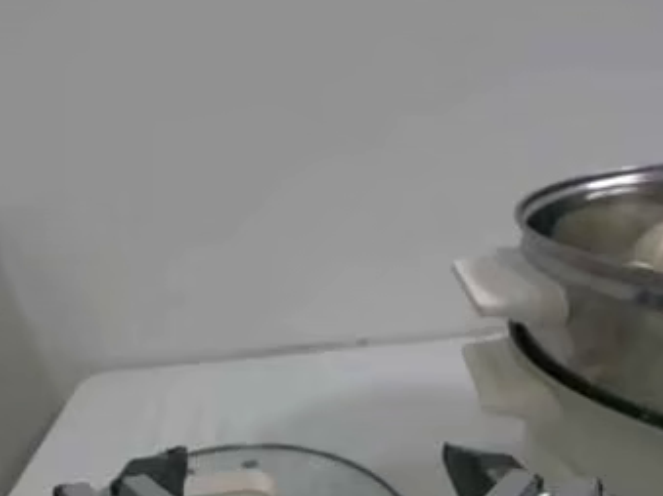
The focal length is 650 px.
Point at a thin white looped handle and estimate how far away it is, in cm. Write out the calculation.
Pixel: (515, 291)
Edge pixels: (462, 287), (560, 287)
Apparent size = 560 − 462 = 98 px
True size ≈ 5.3 cm
Distance from the camera = focal length × true size ÷ apparent size = 650 × 5.3 ÷ 98 = 35.2 cm
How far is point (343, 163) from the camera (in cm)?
69.3
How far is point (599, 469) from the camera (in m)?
0.335
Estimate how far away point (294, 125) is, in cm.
68.0
